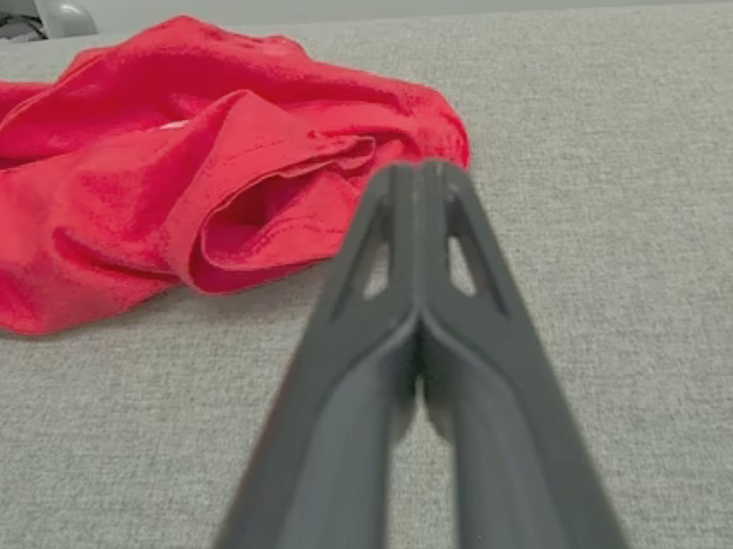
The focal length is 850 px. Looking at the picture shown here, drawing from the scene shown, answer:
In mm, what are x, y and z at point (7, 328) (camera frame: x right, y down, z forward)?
(-125, 18, 299)

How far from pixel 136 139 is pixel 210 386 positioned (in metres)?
0.100

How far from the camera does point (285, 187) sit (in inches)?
11.38

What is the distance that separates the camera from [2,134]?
13.19 inches

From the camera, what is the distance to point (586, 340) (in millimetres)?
276

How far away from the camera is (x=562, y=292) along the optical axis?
0.289 m

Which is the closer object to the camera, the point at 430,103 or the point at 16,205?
the point at 16,205

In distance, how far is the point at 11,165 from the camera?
34.7 centimetres

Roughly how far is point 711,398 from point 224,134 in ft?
0.580

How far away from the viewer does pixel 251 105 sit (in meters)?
0.299

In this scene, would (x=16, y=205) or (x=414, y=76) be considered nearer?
(x=16, y=205)

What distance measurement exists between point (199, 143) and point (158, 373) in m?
0.080

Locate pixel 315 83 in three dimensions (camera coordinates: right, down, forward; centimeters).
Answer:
(-2.2, -8.0, 34.0)

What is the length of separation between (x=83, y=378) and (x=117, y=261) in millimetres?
40

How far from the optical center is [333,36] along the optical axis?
44.2 cm

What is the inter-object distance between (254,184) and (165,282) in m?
0.051

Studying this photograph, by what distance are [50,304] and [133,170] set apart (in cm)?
5.3

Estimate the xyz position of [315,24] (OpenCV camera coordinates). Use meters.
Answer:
(-0.030, -0.141, 0.457)

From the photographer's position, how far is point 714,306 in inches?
10.96

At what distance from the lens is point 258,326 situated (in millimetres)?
295
